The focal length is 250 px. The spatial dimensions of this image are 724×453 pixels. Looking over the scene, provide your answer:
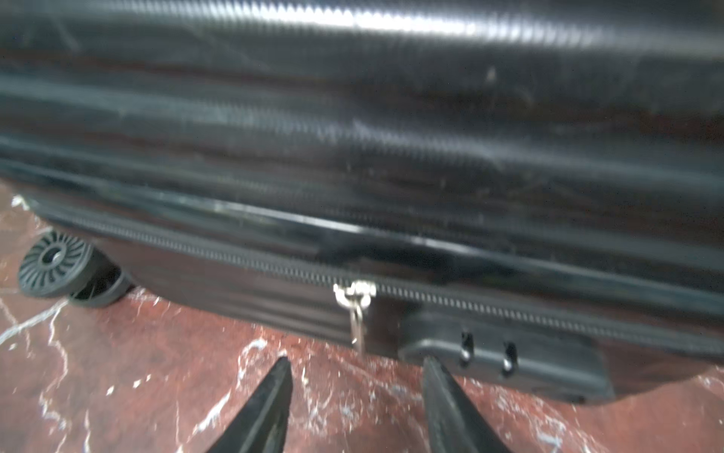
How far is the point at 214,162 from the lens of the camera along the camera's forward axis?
0.241 feet

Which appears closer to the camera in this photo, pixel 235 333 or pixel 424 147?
pixel 424 147

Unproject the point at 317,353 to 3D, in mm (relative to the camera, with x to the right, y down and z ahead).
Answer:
(-27, 86, 180)

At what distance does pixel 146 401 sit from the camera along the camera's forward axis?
16.1 centimetres

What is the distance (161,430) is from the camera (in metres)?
0.151

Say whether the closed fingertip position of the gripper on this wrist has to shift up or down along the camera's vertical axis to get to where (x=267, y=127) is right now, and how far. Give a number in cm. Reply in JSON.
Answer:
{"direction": "up", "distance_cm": 7.3}

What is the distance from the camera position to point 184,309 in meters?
0.202

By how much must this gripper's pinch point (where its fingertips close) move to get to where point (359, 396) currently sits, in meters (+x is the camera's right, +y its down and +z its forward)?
(0.002, 0.052, 0.068)

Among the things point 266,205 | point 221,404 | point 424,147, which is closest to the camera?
point 424,147

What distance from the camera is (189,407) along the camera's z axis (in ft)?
0.521

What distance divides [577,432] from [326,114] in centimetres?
21.7

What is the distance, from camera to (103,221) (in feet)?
0.333

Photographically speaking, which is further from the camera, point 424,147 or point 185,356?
point 185,356

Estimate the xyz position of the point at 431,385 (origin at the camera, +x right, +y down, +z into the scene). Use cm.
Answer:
(2.6, 5.2, 8.7)

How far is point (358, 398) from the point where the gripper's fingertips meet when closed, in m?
0.085

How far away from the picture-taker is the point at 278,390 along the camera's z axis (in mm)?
78

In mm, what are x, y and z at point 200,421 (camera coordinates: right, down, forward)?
(-95, 112, 154)

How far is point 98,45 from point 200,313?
18.5cm

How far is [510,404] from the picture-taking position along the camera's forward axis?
0.160m

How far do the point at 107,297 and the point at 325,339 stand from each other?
17.2cm

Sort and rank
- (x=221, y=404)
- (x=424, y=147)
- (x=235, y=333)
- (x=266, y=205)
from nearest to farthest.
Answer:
(x=424, y=147) → (x=266, y=205) → (x=221, y=404) → (x=235, y=333)

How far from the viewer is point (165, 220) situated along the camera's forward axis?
9.4 cm

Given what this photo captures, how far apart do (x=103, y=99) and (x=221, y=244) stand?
0.163 feet

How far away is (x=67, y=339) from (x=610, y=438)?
365 millimetres

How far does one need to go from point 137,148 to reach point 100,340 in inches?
7.59

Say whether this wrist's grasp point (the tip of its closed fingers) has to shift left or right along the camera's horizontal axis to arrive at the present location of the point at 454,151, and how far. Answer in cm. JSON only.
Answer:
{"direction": "right", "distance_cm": 2.3}

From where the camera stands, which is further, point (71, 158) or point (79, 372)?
point (79, 372)
